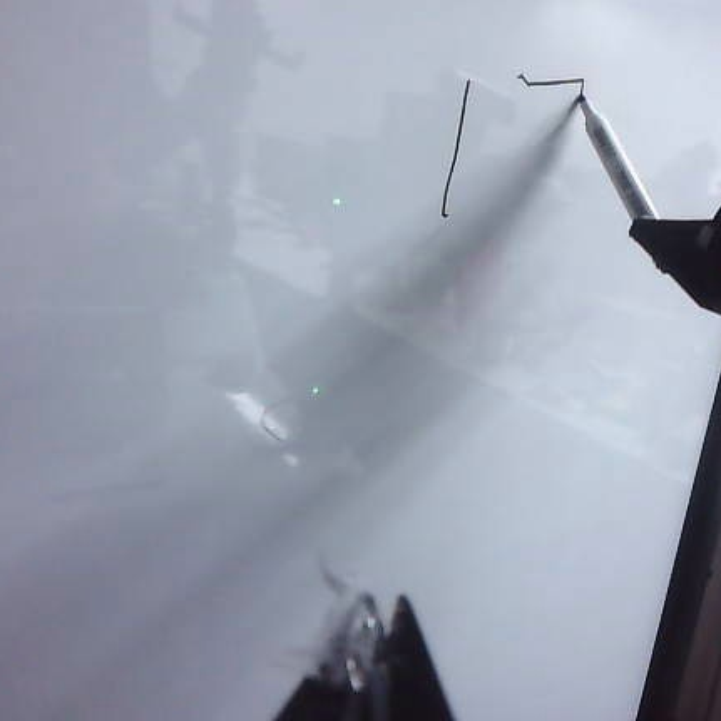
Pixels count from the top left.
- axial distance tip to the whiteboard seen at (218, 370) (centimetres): 28.2
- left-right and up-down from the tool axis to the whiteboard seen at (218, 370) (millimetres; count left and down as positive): 121, 144
